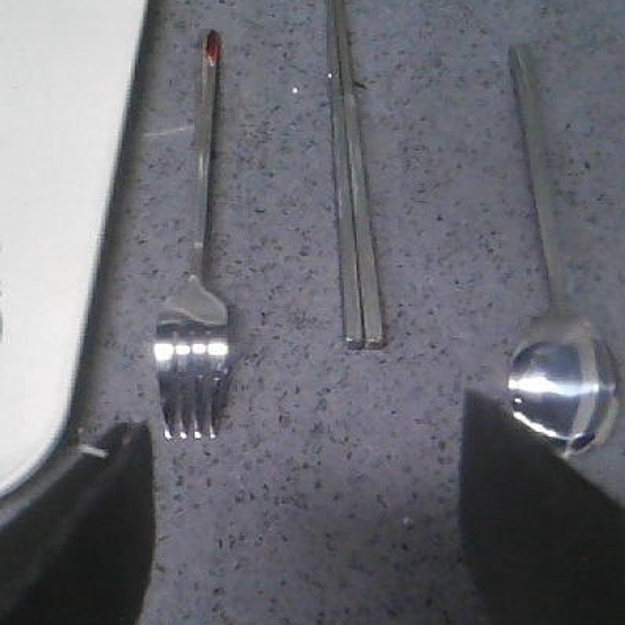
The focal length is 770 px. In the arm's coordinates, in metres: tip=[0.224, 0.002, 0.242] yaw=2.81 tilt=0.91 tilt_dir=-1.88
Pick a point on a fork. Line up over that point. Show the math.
Fork: at (192, 332)
Where the gripper would land: (329, 606)
Error right in the image: about -0.045 m
Error up in the image: about 0.089 m
Image right, in the arm's axes = (cos(yaw), sin(yaw)) = (cos(2.81), sin(2.81)) = (-0.946, 0.326)
Image up, in the arm's axes = (-sin(yaw), cos(yaw)) = (-0.326, -0.946)
Move = error right * image right + error up * image up = -0.045 * (-0.946, 0.326) + 0.089 * (-0.326, -0.946) = (0.014, -0.099) m
Goal = tip + move = (0.224, 0.002) + (0.014, -0.099) = (0.238, -0.097) m
Length of the move = sqrt(0.014^2 + (-0.099)^2) = 0.100 m
Lined up before the move (within 0.02 m)? 0.100 >= 0.02, so no
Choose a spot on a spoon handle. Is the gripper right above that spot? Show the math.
Spoon handle: at (519, 57)
Where the gripper would land: (329, 606)
Error right in the image: about 0.091 m
Error up in the image: about 0.221 m
Image right, in the arm's axes = (cos(yaw), sin(yaw)) = (cos(2.81), sin(2.81)) = (-0.946, 0.326)
Image up, in the arm's axes = (-sin(yaw), cos(yaw)) = (-0.326, -0.946)
Move = error right * image right + error up * image up = 0.091 * (-0.946, 0.326) + 0.221 * (-0.326, -0.946) = (-0.158, -0.179) m
Goal = tip + move = (0.224, 0.002) + (-0.158, -0.179) = (0.066, -0.177) m
Length of the move = sqrt((-0.158)^2 + (-0.179)^2) = 0.239 m
Lined up (within 0.02 m)? 0.239 >= 0.02, so no
